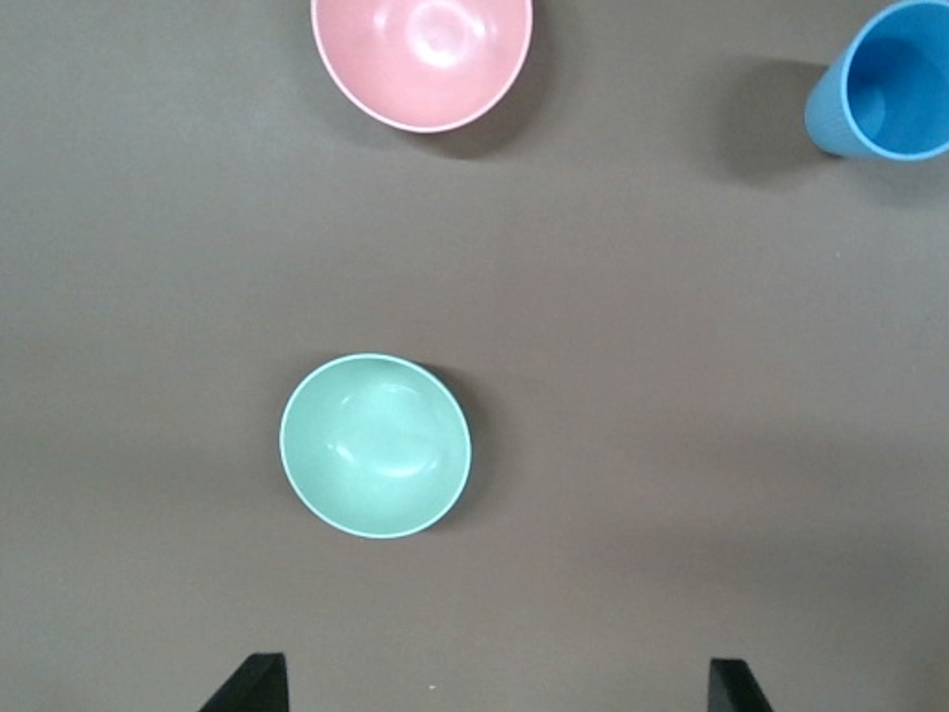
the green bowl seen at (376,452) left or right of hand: left
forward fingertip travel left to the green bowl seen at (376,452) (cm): 39.5
